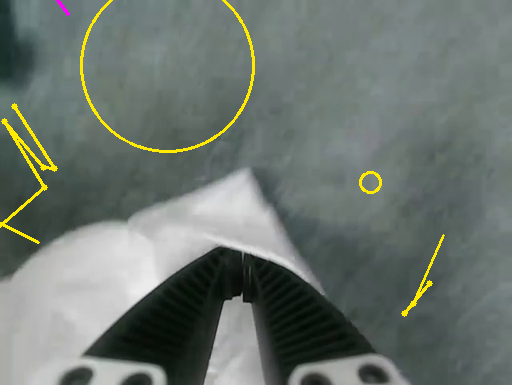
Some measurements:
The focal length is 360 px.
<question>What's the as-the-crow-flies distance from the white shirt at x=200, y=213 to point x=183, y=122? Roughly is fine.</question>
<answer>About 4 centimetres apart.</answer>
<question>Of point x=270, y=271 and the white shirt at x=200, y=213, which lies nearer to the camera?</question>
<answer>Going with point x=270, y=271.</answer>
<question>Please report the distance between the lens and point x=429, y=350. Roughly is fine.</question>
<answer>18 centimetres, roughly.</answer>
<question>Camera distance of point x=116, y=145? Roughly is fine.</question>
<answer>Depth: 16 centimetres.</answer>
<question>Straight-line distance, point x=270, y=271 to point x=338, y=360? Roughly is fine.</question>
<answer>The distance is about 4 centimetres.</answer>
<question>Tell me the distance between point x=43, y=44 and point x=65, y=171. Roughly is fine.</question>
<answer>About 5 centimetres.</answer>
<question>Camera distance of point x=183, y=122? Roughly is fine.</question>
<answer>The camera is 16 centimetres from point x=183, y=122.</answer>
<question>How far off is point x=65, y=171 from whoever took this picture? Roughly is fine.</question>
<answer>Its depth is about 16 centimetres.</answer>
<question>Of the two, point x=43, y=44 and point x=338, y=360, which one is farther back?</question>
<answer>It would be point x=43, y=44.</answer>
